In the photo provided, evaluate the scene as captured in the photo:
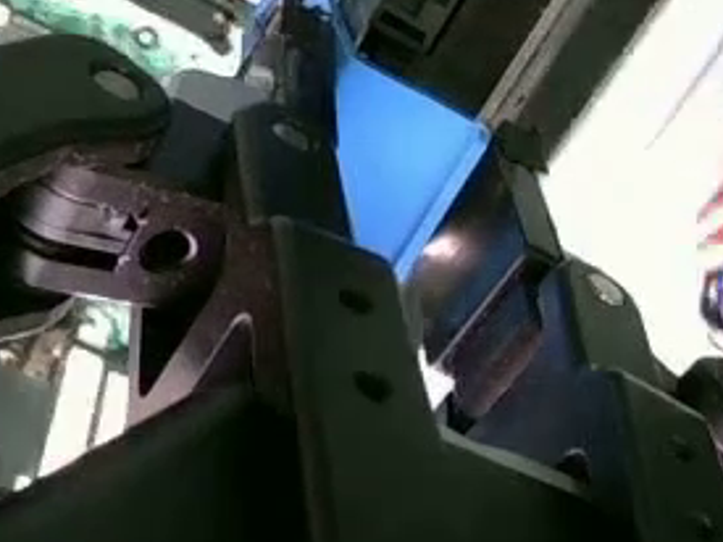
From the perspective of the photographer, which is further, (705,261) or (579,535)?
(705,261)

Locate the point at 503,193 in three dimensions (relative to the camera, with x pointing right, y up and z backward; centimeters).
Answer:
(1.9, 1.0, -13.9)

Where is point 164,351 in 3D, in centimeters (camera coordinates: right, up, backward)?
(-2.1, -0.8, -11.0)

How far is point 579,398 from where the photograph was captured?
0.351 ft

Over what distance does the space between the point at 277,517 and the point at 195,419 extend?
0.036ft

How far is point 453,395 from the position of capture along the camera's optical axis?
5.24 inches

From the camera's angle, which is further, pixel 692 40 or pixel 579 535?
pixel 692 40

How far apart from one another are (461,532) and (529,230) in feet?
0.212

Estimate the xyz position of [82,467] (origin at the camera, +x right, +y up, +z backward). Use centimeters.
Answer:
(-2.0, -1.4, -7.3)

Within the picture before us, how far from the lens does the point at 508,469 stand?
9.1 cm

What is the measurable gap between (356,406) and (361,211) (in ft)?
0.189

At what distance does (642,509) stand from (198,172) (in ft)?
0.179

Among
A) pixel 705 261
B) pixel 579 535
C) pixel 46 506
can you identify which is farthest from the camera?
pixel 705 261

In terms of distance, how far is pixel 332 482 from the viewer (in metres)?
0.072

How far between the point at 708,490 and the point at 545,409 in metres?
0.024

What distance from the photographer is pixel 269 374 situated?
83mm

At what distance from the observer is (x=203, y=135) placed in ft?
0.374

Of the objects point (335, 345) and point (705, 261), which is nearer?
point (335, 345)

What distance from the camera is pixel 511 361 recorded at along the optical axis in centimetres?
12.6

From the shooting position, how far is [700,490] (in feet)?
0.300

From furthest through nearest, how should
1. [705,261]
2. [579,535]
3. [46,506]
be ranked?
1. [705,261]
2. [579,535]
3. [46,506]

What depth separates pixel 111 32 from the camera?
0.472 metres

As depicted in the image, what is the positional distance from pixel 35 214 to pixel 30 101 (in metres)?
0.011
